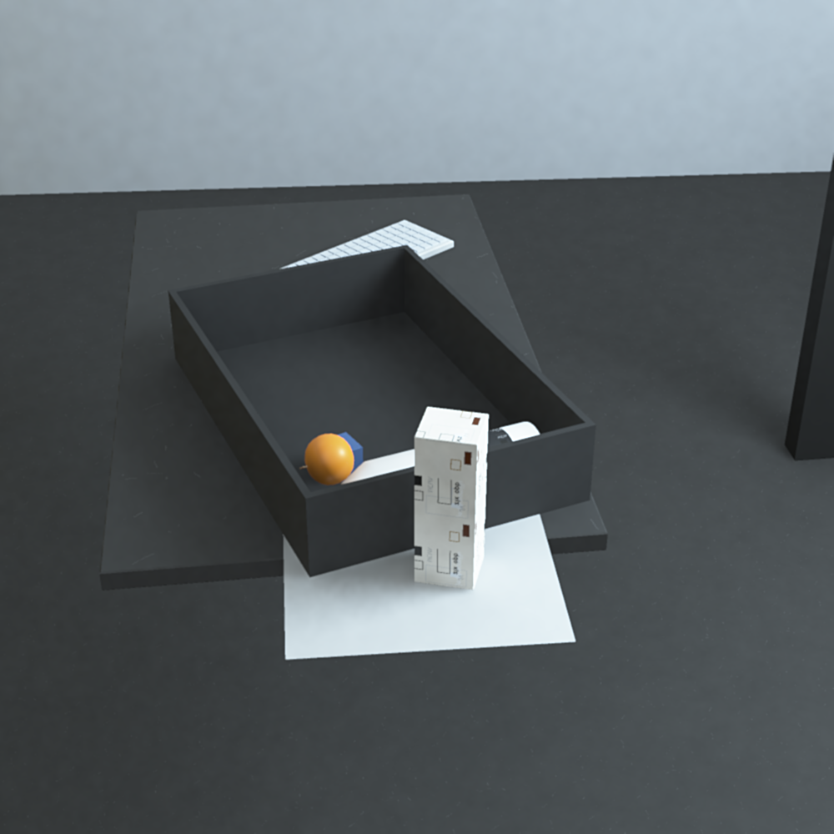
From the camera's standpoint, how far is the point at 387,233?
2546 millimetres

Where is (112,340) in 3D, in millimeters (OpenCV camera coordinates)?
(-798, -200, 3634)

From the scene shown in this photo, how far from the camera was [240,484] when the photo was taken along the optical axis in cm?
189.0

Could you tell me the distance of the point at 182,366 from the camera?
84.53 inches

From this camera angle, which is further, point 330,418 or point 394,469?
point 330,418

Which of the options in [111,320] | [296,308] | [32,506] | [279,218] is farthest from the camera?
[111,320]

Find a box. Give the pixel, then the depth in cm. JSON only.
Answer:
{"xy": [449, 497], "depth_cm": 163.3}

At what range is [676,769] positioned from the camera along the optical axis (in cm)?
236.2

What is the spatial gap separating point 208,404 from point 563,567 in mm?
1047

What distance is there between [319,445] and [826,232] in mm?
1556

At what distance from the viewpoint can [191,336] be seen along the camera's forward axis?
6.691 ft

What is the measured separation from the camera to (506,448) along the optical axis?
175.1cm

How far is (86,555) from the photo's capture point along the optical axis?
2860mm

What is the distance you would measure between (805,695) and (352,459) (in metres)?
1.17

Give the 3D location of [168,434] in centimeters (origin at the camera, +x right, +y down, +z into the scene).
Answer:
(-35.7, 2.6, 199.6)

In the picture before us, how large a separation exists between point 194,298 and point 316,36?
234.0 cm

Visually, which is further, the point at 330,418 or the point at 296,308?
the point at 296,308

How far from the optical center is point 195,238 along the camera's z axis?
100.95 inches
